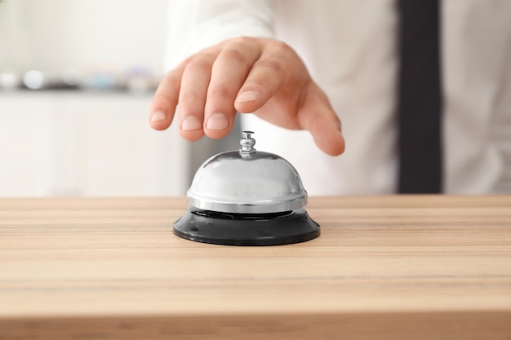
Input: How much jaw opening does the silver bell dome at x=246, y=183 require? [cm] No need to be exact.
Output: Around 7 centimeters, I'd say.
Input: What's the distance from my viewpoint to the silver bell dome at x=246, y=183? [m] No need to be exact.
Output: The silver bell dome at x=246, y=183 sits about 0.57 meters away.
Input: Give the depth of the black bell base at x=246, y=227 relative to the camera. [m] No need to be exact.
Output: 0.56 meters or so.
